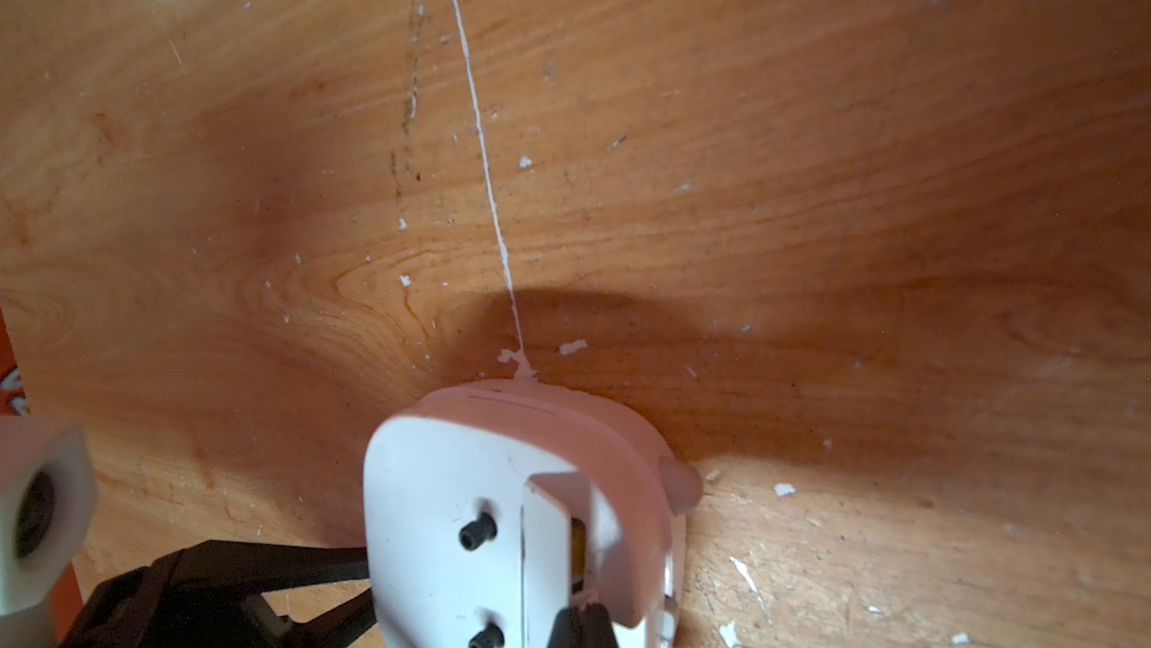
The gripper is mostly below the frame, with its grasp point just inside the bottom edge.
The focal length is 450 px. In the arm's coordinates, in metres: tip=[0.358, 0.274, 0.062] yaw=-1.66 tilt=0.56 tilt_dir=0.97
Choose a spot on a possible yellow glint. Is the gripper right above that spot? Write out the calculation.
Possible yellow glint: at (580, 541)
Where the gripper would land: (663, 526)
Gap right in the picture ≈ -0.004 m
Gap up in the picture ≈ 0.018 m (measured in the arm's xy plane; from this camera angle, the point appears below the landing spot)
Picture right, in the arm's axes = (cos(yaw), sin(yaw)) = (cos(-1.66), sin(-1.66)) = (-0.089, -0.996)
Picture up, in the arm's axes = (-sin(yaw), cos(yaw)) = (0.996, -0.089)
Move = gap right × picture right + gap up × picture up = -0.004 × (-0.089, -0.996) + 0.018 × (0.996, -0.089) = (0.018, 0.002) m
Goal = tip + move = (0.358, 0.274) + (0.018, 0.002) = (0.376, 0.276) m
Distance to move = √(0.018² + 0.002²) = 0.018 m
Lined up (within 0.02 m)? 0.018 < 0.02, so yes
